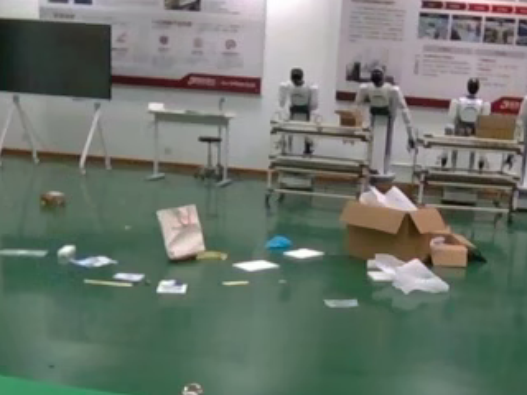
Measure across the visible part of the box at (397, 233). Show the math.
Physical size ~ 56.1 cm
Endpoints: (347, 229), (430, 236)
Size in the image = sqrt((430 - 347)**2 + (236 - 229)**2) = 83 px
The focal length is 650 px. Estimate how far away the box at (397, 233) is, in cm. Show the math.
Distance = focal length * physical size / size in the image = 650 * 56.1 / 83 = 439.3 cm
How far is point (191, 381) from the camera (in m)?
2.552
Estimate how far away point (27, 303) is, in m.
3.174
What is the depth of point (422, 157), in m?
6.246
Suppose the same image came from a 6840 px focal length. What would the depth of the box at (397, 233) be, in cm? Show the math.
Distance = focal length * physical size / size in the image = 6840 * 56.1 / 83 = 4623.2 cm
